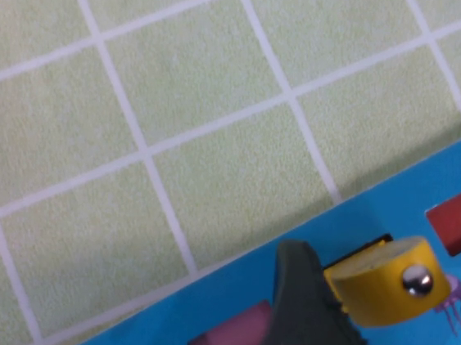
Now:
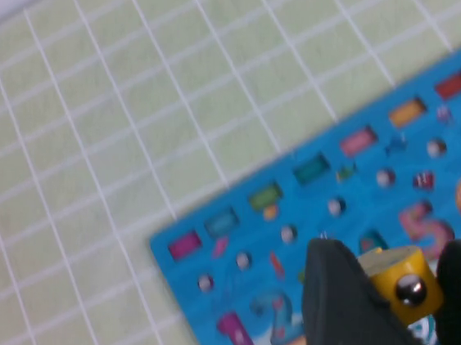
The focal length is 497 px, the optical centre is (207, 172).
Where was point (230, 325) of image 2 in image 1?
out of view
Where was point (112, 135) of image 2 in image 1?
out of view
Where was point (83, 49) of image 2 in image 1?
out of view
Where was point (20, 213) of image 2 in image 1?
out of view
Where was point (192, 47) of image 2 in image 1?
out of view
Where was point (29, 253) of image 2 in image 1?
out of view
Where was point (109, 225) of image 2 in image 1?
out of view
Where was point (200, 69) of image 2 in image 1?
out of view
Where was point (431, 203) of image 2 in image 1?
out of view
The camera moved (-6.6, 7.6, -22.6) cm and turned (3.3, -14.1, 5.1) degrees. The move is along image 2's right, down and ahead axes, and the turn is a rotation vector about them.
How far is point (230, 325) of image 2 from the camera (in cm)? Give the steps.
Same point in image 1: out of view, so can't triangulate
Depth by eye ≈ 36.1 cm
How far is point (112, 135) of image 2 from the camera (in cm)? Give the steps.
Same point in image 1: out of view, so can't triangulate
Depth by eye ≈ 43.1 cm
